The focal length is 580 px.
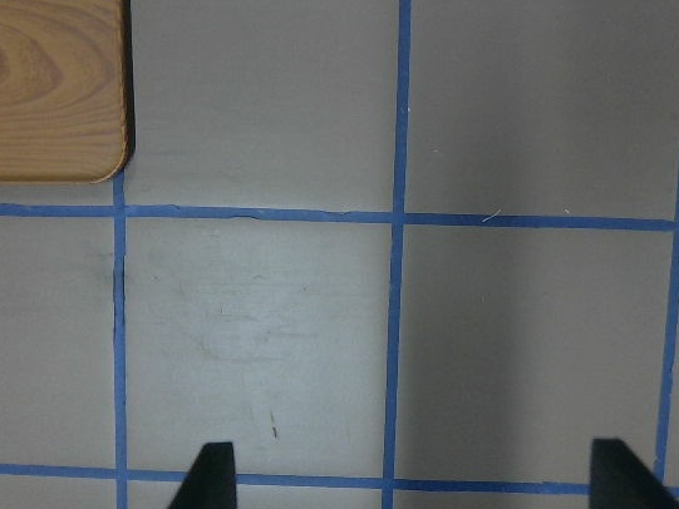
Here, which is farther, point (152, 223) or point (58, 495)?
point (58, 495)

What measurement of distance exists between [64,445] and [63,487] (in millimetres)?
39

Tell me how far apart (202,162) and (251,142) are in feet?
0.149

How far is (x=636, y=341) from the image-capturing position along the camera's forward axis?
494 millimetres

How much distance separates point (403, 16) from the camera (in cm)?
47.7

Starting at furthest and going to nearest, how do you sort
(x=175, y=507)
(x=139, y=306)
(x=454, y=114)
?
(x=139, y=306) → (x=454, y=114) → (x=175, y=507)

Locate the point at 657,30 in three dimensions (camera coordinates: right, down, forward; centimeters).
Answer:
(26.3, -18.6, 46.4)

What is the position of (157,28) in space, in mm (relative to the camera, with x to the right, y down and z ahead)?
(-153, -190, 490)

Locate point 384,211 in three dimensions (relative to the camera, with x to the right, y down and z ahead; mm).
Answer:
(39, -37, 496)

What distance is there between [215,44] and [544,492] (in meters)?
0.484

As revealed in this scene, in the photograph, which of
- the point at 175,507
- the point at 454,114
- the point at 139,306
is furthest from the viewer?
the point at 139,306

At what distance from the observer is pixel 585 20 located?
46.7 cm

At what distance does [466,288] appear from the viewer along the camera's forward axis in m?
0.499

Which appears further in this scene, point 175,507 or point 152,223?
point 152,223

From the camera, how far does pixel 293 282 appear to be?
19.99 inches

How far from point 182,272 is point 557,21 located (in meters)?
0.382

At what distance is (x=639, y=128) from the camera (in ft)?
1.556

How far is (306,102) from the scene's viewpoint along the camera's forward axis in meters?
0.489

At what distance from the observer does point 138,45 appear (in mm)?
493

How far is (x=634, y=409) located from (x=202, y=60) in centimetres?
47.9

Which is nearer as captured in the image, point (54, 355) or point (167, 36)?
point (167, 36)

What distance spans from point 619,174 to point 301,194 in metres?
0.270

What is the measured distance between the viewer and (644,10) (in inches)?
18.24
